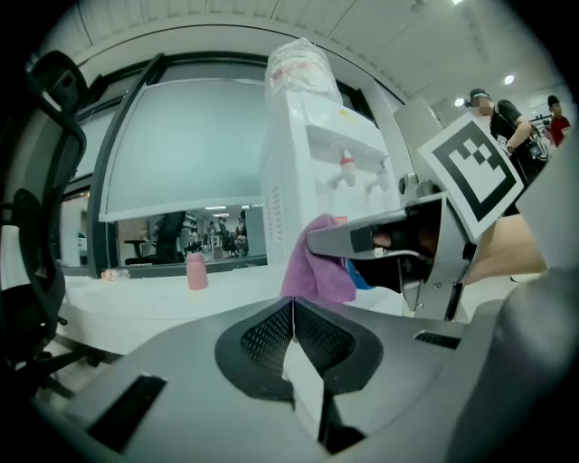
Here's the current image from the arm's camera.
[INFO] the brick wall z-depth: not in view
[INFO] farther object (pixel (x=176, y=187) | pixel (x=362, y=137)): pixel (x=176, y=187)
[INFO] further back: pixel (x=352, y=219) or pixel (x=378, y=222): pixel (x=352, y=219)
